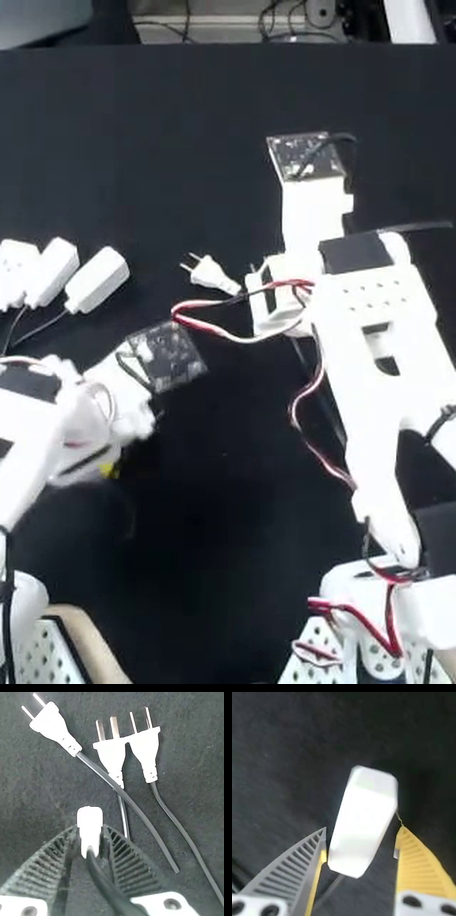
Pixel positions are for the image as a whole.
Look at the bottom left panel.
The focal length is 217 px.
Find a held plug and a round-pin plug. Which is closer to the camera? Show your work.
Held plug: pixel (89, 821), depth ≈ 12.5 cm
Round-pin plug: pixel (50, 723), depth ≈ 15.7 cm
Compare the depths: 12.5 < 15.7
Answer: held plug
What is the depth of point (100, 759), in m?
0.17
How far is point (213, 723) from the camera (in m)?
0.16
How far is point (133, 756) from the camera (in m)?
0.17
